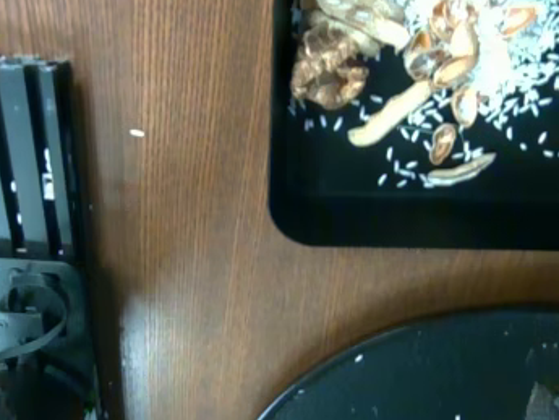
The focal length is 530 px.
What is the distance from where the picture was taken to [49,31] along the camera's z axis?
0.249 metres

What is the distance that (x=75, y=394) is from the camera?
1.016 ft

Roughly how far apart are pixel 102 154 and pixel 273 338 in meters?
0.157

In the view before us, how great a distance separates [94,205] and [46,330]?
0.080 m

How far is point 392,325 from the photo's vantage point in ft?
1.107

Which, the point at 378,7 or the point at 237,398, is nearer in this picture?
the point at 378,7

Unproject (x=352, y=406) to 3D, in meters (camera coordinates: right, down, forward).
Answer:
(0.051, 0.137, 0.363)

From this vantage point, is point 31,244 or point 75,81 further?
point 31,244

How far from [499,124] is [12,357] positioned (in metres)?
0.303

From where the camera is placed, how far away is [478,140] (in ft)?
0.912

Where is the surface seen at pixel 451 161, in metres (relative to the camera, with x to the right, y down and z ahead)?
(0.092, -0.026, 0.283)

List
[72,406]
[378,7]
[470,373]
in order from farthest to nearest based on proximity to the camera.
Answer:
[470,373] > [72,406] > [378,7]

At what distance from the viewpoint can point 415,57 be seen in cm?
25.1

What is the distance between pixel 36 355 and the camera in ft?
1.005

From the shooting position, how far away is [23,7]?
9.59 inches

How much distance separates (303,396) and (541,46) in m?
0.254

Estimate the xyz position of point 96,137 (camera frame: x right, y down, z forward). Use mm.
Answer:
(-95, -38, 274)

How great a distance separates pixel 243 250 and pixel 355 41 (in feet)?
0.446

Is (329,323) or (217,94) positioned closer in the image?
(217,94)

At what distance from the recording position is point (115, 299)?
324mm

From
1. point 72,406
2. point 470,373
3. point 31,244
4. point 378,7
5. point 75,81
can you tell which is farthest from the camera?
point 470,373

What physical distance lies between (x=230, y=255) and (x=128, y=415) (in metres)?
0.159

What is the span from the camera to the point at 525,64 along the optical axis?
0.259 meters
